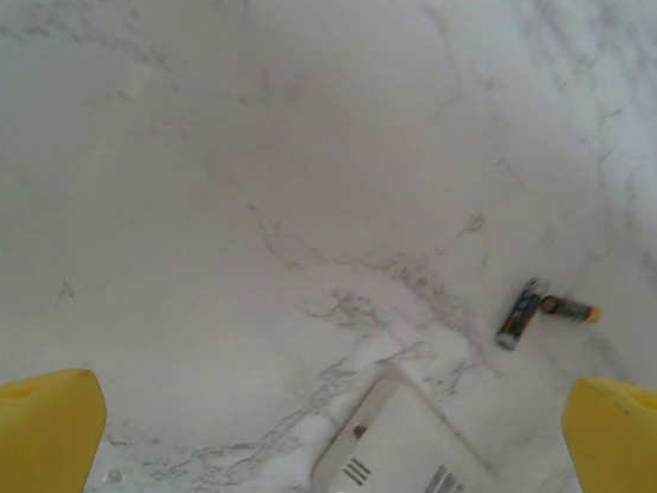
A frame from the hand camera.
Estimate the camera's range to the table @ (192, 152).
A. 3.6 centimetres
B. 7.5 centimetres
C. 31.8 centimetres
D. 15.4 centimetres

D

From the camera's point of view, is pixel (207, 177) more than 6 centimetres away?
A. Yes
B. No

A

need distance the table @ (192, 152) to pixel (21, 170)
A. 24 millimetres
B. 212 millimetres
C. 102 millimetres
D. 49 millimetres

D

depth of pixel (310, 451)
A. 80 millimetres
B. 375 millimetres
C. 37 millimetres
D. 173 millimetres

D

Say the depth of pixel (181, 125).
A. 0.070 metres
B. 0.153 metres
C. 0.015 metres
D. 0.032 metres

B

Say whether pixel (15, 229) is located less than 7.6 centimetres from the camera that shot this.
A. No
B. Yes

A

